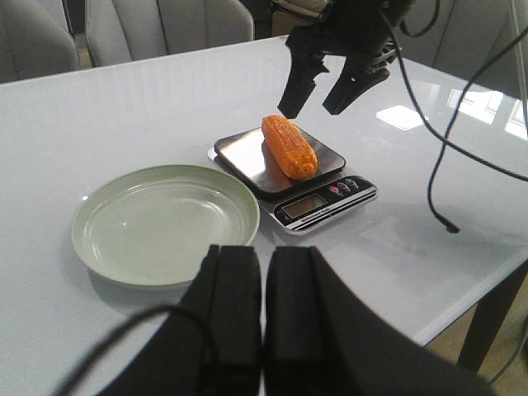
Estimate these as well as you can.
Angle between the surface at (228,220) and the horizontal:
11 degrees
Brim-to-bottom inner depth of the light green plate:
21 mm
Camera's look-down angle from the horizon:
38 degrees
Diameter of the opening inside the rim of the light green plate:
184 mm
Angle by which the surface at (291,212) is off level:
2 degrees
